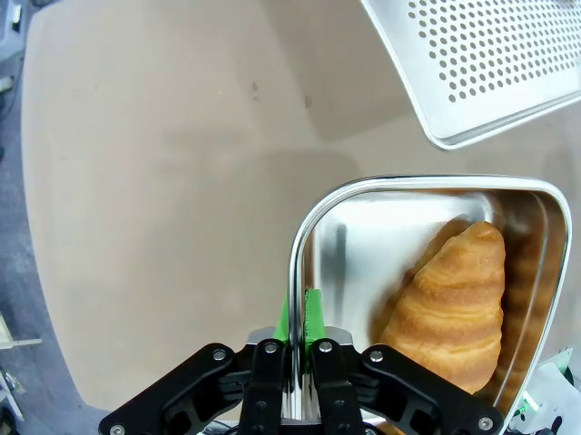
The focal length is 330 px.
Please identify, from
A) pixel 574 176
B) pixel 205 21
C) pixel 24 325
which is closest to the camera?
pixel 205 21

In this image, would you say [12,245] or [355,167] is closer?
[355,167]

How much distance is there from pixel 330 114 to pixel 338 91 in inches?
1.09

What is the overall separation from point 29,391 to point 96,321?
180.1 centimetres

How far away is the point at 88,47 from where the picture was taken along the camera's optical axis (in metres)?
0.308

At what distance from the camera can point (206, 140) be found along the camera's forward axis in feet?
1.104

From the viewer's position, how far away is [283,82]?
32.8 centimetres

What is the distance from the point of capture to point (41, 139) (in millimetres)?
325

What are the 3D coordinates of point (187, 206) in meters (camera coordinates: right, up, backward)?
(-0.112, 0.017, -0.348)

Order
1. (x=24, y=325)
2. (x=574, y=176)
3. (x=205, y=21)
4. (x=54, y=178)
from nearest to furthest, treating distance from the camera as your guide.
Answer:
1. (x=205, y=21)
2. (x=54, y=178)
3. (x=574, y=176)
4. (x=24, y=325)

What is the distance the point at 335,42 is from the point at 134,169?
26.3 centimetres

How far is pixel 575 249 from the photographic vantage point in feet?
1.251

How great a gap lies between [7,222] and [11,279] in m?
0.282

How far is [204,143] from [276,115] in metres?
0.082

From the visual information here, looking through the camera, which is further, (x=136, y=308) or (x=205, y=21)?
(x=136, y=308)

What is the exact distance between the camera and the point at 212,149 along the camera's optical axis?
0.339 metres

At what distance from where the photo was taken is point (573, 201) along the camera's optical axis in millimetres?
367

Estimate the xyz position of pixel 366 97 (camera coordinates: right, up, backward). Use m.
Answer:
(0.083, 0.135, -0.333)

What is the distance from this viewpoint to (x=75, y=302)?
0.364 m

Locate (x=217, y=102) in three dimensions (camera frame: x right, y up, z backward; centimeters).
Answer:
(-7.7, 12.7, -33.0)

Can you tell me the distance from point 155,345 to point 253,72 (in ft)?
1.143

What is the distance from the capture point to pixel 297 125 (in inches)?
13.27
